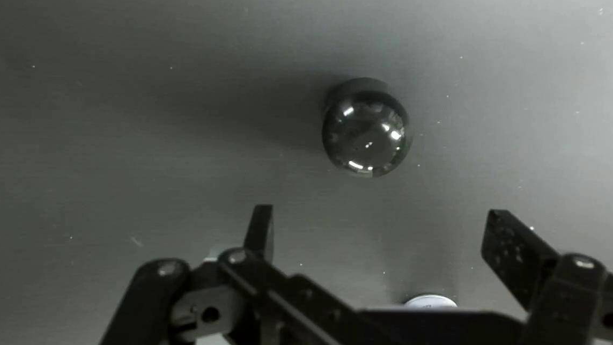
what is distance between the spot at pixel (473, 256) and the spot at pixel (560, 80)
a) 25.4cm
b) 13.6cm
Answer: b
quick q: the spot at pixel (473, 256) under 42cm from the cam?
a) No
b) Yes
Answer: b
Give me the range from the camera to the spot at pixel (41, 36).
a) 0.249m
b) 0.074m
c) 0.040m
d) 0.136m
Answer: a
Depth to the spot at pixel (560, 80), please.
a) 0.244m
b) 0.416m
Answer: a
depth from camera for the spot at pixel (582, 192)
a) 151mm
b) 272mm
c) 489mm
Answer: b
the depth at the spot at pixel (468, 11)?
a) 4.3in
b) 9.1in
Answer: b
